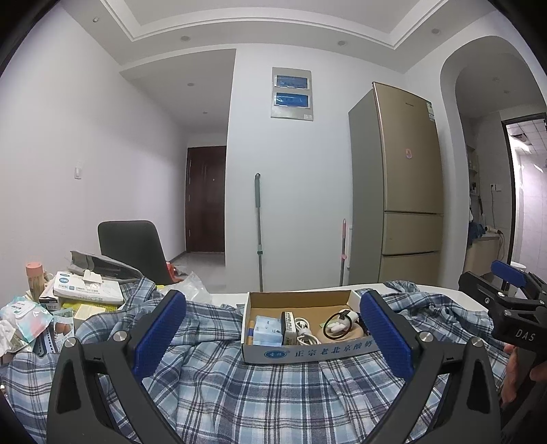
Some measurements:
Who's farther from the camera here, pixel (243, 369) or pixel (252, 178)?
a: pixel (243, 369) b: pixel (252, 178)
b
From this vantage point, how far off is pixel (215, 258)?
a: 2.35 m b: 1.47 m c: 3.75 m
c
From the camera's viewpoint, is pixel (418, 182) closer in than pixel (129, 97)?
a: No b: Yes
b
